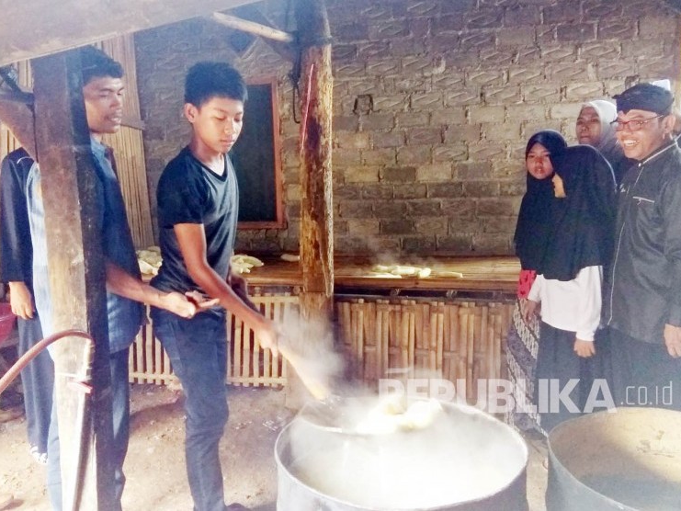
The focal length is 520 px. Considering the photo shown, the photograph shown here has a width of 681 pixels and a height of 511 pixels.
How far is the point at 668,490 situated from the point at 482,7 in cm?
530

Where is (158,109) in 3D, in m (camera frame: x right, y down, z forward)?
(-2.33, -1.86, 6.69)

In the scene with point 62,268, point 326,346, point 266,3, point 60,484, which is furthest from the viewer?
point 266,3

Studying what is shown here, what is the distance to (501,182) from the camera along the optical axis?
6.00 m

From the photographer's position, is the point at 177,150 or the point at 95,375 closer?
the point at 95,375

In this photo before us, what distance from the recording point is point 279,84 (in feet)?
20.9

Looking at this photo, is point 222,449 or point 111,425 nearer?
point 111,425

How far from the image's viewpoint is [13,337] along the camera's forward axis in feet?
14.5

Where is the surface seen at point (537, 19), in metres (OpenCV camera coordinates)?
(2.18, -2.61, 5.72)

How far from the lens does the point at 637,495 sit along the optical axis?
6.66 feet

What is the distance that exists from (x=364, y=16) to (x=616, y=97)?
3.89 m

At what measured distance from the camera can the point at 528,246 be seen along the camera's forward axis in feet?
11.7

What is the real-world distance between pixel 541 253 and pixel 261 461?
247 centimetres

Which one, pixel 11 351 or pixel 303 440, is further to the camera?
pixel 11 351

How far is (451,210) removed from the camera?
616 cm

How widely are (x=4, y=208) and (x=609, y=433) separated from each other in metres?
3.34

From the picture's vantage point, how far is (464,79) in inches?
234

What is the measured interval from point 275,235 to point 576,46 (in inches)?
161

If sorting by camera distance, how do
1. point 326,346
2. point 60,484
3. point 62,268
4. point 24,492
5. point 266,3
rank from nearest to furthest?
point 62,268 < point 60,484 < point 24,492 < point 326,346 < point 266,3

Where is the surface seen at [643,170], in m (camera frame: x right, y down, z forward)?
(1.69, -0.47, 2.87)

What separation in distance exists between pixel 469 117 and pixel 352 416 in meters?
4.74

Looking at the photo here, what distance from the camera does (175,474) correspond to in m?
3.64

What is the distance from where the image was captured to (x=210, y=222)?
2.54 m
